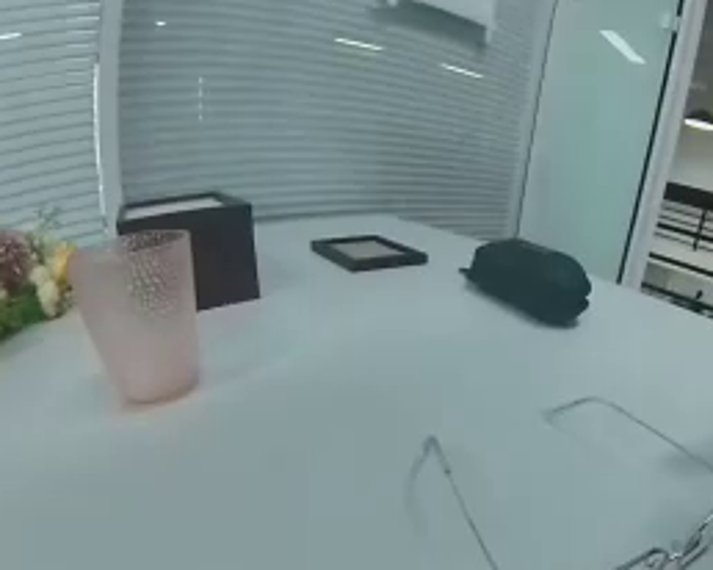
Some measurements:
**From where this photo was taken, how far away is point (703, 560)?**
roughly 11.0 centimeters

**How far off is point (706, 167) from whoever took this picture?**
roughly 325.8 centimeters

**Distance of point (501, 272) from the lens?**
roughly 44.3 centimeters

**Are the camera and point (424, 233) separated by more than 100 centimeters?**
no

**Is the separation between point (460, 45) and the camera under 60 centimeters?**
no

